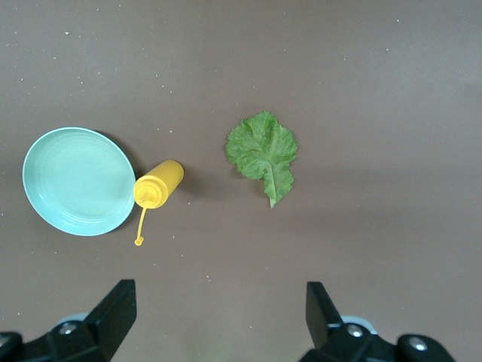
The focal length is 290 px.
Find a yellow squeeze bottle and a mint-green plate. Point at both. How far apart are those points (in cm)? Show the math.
Yellow squeeze bottle: at (157, 186), depth ≈ 38.7 cm
Mint-green plate: at (76, 182), depth ≈ 53.0 cm
Gap across the image ≈ 19.1 cm
Depth gap = 53.0 - 38.7 = 14.3 cm
Straight-line distance = sqrt(gap across the image^2 + depth gap^2) = sqrt(19.1^2 + 14.3^2) = 23.9 cm
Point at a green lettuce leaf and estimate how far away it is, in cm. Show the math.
Position in the image: (263, 153)
Opposite edges: (238, 124), (293, 182)
Size in pixels = sqrt((293 - 238)^2 + (182 - 124)^2) = 80 px
Physical size ≈ 14.4 cm
Distance from the camera = focal length * physical size / size in pixels = 290 * 14.4 / 80 = 52.2 cm
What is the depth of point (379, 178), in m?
0.542
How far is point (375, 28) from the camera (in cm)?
47.8
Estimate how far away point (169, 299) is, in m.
0.601
